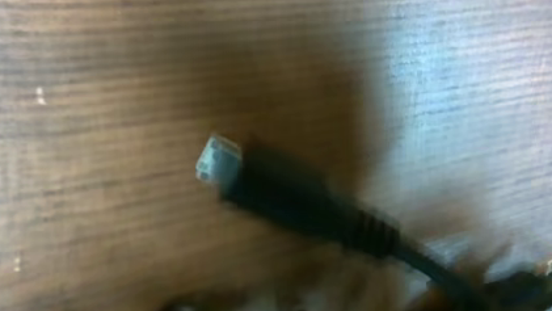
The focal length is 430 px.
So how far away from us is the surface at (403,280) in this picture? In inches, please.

5.0 inches

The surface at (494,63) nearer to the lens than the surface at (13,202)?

No

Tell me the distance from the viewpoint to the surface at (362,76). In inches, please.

4.2 inches

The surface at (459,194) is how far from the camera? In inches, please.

5.2 inches

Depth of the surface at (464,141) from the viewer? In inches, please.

5.1 inches

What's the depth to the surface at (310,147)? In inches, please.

4.1 inches

